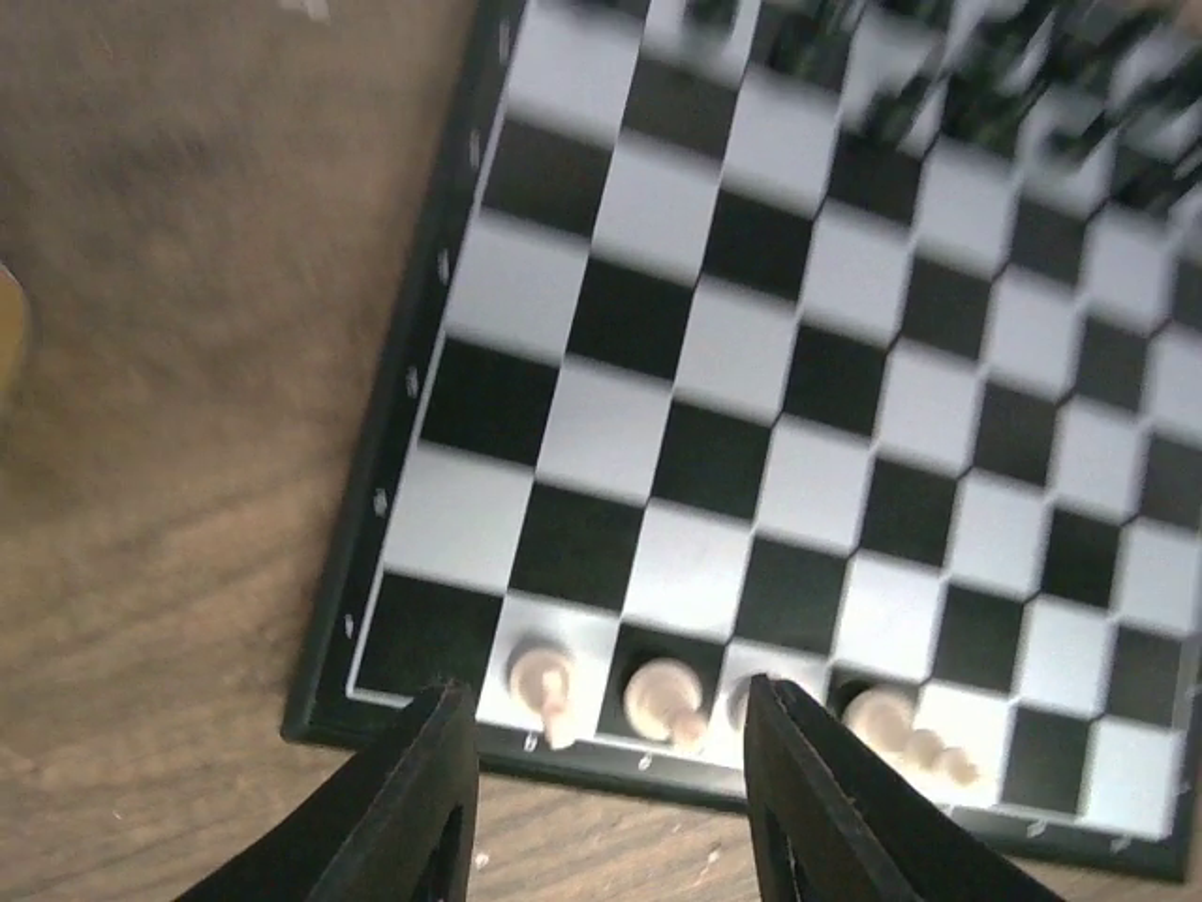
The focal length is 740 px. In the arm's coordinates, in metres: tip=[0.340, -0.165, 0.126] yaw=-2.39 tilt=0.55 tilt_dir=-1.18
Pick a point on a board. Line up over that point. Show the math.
Board: pixel (757, 389)
Spot straight below the gripper: (532, 620)
Gap right in the image: about 0.064 m
Gap up in the image: about 0.062 m
Image right, in the arm's axes = (cos(yaw), sin(yaw)) = (cos(-2.39), sin(-2.39)) = (-0.731, -0.683)
Image up, in the arm's axes = (-sin(yaw), cos(yaw)) = (0.683, -0.731)
Move = gap right * image right + gap up * image up = 0.064 * (-0.731, -0.683) + 0.062 * (0.683, -0.731) = (-0.004, -0.089) m
Goal = tip + move = (0.340, -0.165) + (-0.004, -0.089) = (0.336, -0.254) m
Length of the move = sqrt((-0.004)^2 + (-0.089)^2) = 0.089 m
Lined up before moving (within 0.02 m)? 0.089 >= 0.02, so no
